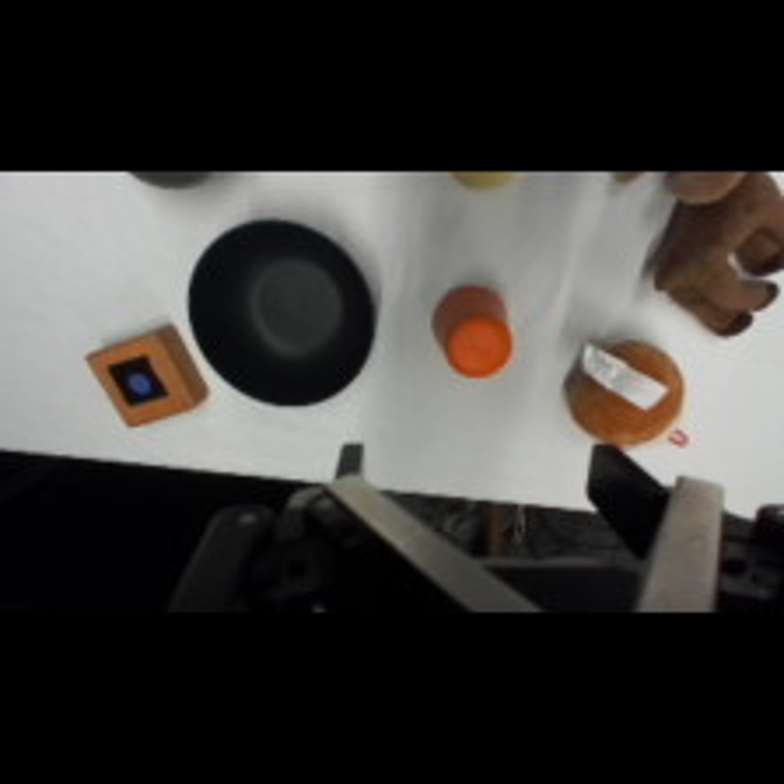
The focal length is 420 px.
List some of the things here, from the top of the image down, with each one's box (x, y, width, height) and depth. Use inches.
brown stuffed animal: [654, 172, 130, 164], 14.1 in
black bowl: [189, 220, 185, 186], 17.7 in
orange cup: [434, 287, 80, 91], 14.3 in
orange wooden block: [88, 326, 122, 101], 17.8 in

